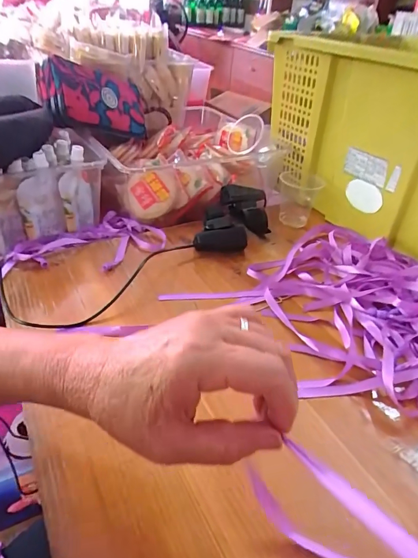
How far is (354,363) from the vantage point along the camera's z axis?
37.9 cm

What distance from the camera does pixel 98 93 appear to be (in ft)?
2.055

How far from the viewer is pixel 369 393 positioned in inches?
13.80

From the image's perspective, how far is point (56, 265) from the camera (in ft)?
1.618

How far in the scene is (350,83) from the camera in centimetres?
52.9

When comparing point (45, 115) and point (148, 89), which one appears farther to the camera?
point (148, 89)

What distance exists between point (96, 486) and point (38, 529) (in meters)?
0.162

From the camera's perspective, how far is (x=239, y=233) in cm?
53.7

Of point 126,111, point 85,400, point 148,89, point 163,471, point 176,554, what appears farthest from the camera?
point 148,89

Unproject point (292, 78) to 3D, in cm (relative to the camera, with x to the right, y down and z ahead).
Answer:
(13.8, -33.1, 62.8)

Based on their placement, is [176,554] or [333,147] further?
[333,147]

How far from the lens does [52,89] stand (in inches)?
23.75

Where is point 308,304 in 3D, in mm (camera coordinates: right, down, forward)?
(117, 30, 451)

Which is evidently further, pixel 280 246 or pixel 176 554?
pixel 280 246

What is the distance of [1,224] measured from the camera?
1.686ft

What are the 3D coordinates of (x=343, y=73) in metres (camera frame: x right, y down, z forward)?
(0.188, -0.287, 0.533)

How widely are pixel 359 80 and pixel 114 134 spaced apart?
40.2 centimetres

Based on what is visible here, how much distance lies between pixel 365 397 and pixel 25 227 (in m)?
0.476

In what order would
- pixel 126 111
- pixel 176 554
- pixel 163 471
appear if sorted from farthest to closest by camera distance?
pixel 126 111
pixel 163 471
pixel 176 554

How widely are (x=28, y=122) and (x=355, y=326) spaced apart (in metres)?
0.494

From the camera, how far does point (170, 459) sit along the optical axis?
0.631 ft

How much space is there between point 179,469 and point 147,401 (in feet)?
0.439

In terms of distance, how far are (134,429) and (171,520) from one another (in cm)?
12.1
